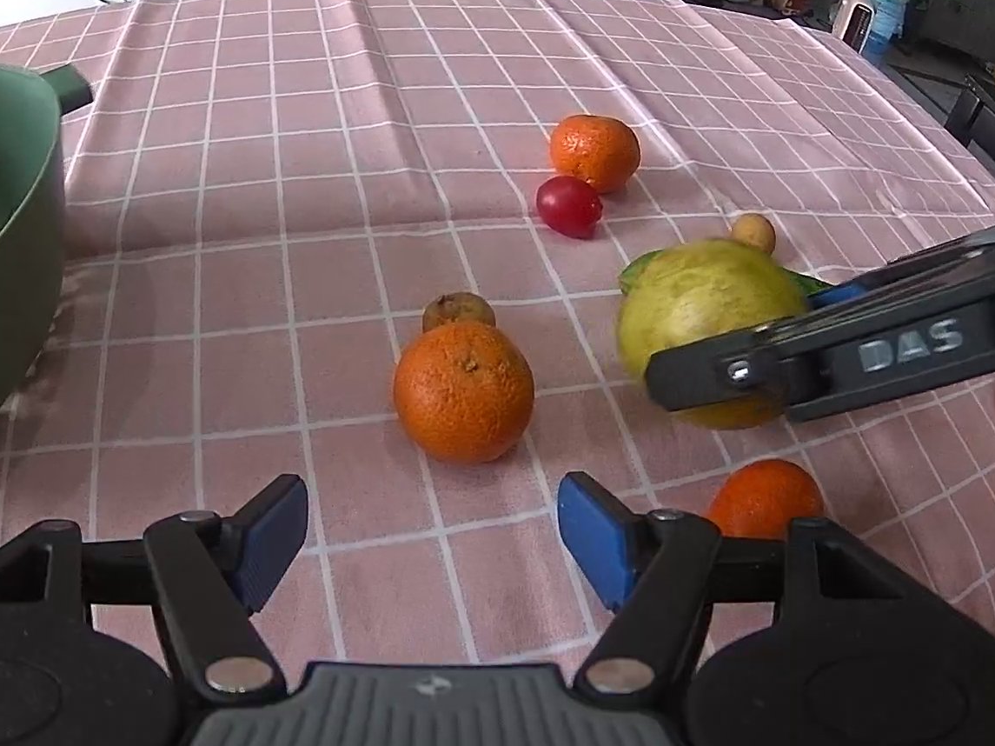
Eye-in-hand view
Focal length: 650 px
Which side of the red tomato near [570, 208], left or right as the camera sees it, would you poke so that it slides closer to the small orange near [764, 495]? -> Left
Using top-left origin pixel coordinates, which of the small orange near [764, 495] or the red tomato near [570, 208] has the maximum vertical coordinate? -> The small orange
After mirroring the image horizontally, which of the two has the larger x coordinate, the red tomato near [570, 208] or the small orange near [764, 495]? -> The red tomato
